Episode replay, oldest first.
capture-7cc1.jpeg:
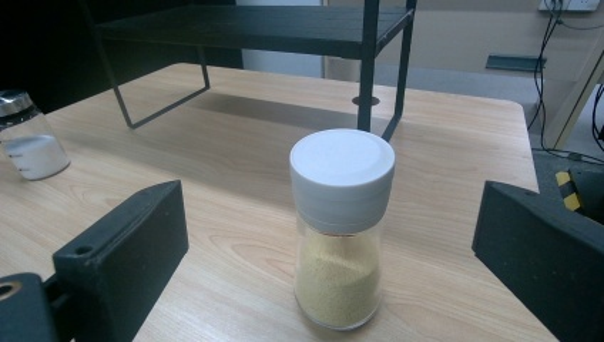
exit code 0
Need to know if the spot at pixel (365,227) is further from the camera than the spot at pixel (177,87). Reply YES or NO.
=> NO
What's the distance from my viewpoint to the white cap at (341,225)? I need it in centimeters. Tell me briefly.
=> Roughly 22.3 cm.
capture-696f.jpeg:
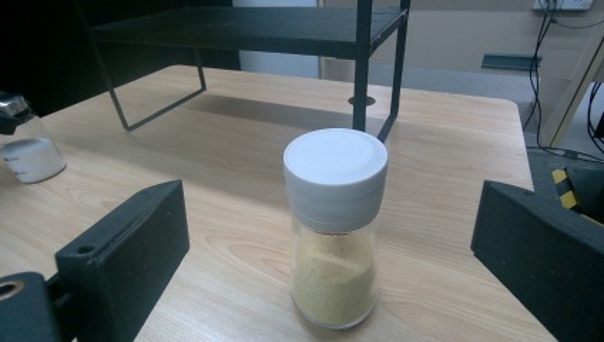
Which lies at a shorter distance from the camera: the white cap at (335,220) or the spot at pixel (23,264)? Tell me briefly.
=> The white cap at (335,220) is closest.
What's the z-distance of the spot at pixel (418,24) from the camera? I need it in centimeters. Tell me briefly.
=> 158.1 cm.
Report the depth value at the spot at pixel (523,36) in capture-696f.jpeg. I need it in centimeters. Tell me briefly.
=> Estimated at 147.2 cm.
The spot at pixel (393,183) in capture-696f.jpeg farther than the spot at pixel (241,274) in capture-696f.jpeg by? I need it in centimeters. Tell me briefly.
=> 12.3 cm, approximately.
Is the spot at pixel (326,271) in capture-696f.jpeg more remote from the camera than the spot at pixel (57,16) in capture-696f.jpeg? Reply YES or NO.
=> NO
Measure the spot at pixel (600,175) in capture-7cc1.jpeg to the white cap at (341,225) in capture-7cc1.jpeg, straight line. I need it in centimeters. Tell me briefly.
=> About 200.6 cm apart.
